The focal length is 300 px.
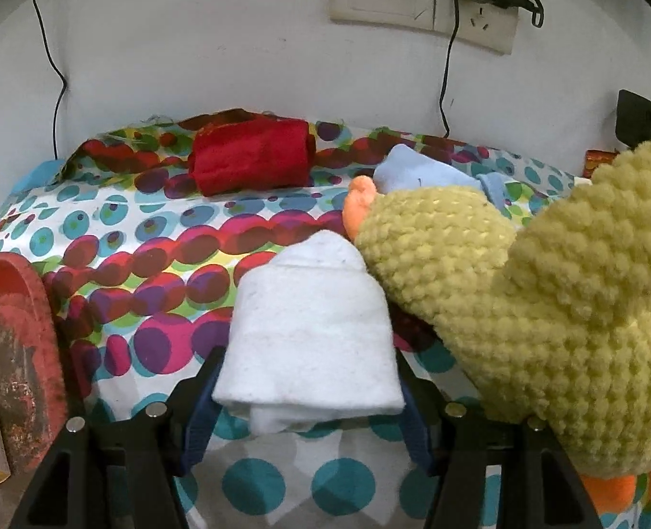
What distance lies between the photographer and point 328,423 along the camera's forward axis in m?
0.11

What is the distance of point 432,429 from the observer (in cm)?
6.7

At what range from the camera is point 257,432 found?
0.09 metres

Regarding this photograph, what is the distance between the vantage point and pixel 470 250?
89 mm

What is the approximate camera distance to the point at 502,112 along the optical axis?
0.766ft

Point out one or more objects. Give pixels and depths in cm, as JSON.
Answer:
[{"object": "spotted multicolour sheet", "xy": [157, 247], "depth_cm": 16.6}, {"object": "folded white felt-like cloth", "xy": [311, 324], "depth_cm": 9.3}, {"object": "rolled red cloth", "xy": [251, 161], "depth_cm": 17.8}]

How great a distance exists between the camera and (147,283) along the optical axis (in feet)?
0.48

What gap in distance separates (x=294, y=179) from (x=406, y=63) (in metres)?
0.15

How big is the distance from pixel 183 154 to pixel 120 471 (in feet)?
0.82

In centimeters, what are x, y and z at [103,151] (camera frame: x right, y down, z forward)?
(-20.9, -11.1, 20.6)

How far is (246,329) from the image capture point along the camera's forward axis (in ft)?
0.30

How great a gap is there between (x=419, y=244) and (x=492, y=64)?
0.782 ft

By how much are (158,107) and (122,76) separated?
0.165ft

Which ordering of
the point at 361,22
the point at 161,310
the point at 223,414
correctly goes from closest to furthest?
the point at 223,414 → the point at 161,310 → the point at 361,22

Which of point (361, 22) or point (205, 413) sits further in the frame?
point (361, 22)

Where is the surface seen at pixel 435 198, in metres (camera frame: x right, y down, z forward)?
(0.044, -0.026, 0.109)

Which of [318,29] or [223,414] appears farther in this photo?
[318,29]

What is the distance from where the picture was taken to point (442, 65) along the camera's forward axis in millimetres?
202
